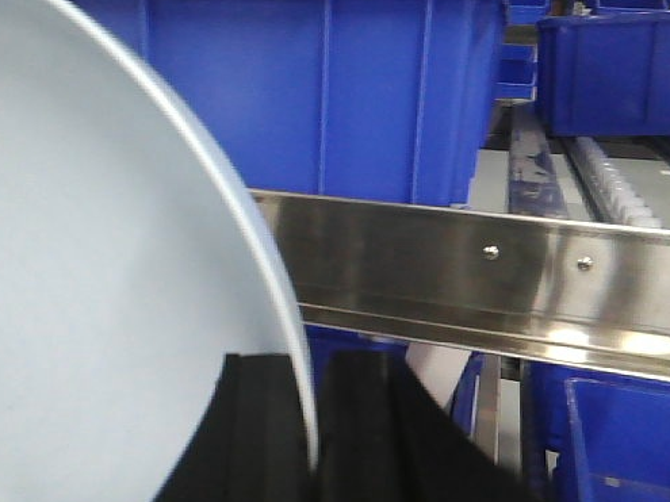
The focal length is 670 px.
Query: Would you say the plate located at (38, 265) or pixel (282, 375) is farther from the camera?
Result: The plate located at (38, 265)
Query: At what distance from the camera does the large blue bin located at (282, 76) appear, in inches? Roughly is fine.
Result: 17 inches
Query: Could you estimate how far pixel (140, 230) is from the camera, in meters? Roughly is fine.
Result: 0.14 meters
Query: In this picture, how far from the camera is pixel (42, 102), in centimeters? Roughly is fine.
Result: 13 centimeters
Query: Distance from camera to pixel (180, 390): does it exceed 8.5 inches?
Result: No
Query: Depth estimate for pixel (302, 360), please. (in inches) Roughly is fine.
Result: 4 inches
